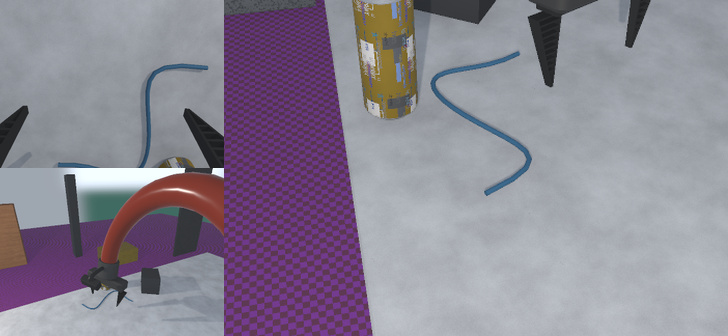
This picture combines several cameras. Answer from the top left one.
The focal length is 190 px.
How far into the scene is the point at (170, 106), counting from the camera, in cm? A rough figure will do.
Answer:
24 cm
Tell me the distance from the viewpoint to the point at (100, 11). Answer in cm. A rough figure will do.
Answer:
18 cm
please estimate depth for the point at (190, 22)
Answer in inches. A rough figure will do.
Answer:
8 in
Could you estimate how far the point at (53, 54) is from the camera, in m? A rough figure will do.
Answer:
0.19 m
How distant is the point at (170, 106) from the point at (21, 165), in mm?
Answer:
201 mm
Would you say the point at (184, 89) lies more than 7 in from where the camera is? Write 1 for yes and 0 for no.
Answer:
1
